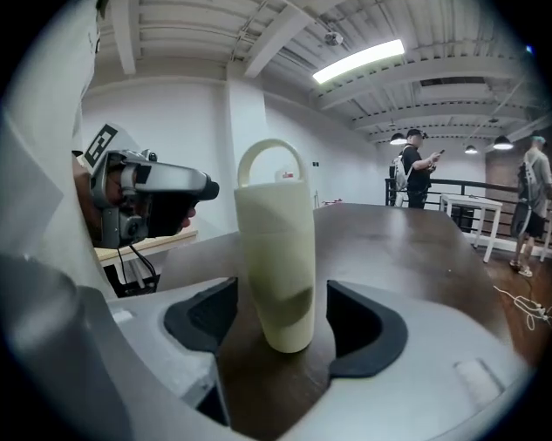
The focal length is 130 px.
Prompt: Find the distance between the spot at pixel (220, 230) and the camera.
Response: 6 ft

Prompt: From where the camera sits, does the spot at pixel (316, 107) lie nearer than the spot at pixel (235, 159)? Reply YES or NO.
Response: NO

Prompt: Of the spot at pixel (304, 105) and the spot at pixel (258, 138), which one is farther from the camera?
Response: the spot at pixel (304, 105)

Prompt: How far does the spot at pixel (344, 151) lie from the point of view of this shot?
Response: 10 ft

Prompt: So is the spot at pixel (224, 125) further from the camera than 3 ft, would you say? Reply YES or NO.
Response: YES

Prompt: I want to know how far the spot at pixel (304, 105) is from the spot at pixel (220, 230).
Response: 9 ft

